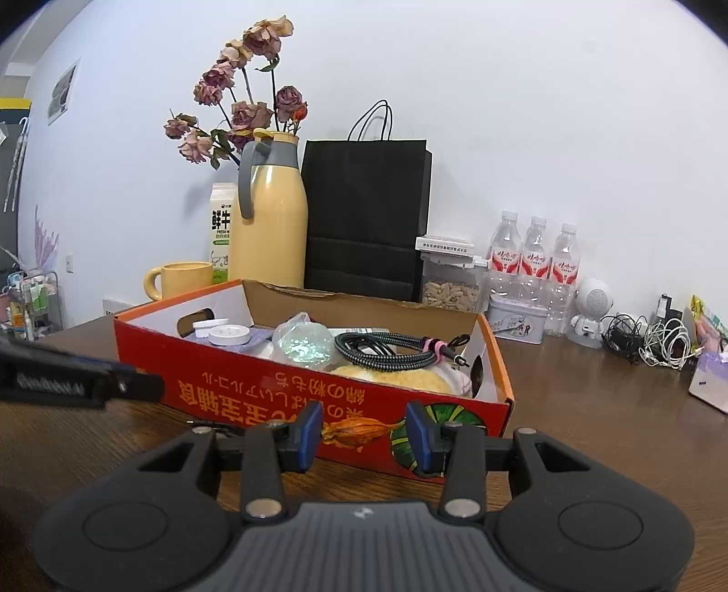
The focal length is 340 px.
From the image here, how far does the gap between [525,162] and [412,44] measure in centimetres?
37.6

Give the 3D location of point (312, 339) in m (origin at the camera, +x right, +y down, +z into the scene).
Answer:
(-0.043, 0.009, 0.278)

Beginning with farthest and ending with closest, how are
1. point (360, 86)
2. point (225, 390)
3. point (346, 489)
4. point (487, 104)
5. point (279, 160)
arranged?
1. point (360, 86)
2. point (487, 104)
3. point (279, 160)
4. point (225, 390)
5. point (346, 489)

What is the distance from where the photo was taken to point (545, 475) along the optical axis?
6.4 cm

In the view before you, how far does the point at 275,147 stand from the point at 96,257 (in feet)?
3.604

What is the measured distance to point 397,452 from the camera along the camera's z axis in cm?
20.5

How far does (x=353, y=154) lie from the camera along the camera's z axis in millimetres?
583

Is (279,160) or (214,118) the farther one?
(214,118)

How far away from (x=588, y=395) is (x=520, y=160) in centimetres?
48.5

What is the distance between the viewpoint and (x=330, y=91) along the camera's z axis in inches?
25.38

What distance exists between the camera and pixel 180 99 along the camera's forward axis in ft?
2.489

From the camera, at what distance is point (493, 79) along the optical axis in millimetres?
537

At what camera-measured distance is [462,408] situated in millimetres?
185

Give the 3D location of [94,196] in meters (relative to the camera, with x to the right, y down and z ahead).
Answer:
(-1.112, -0.542, 0.979)

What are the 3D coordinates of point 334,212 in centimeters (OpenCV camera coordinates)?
(-5.8, -22.3, 62.1)

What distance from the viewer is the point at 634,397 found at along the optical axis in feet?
1.148

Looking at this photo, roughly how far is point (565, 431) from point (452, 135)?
1.968 ft

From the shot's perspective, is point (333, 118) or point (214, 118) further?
point (214, 118)

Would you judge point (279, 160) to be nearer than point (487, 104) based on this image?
Yes

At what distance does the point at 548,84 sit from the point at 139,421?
875 millimetres

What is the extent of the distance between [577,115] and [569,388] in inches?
22.61

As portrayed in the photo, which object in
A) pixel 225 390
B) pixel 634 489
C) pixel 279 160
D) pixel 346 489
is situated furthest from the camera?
pixel 279 160

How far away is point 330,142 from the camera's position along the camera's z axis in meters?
0.593
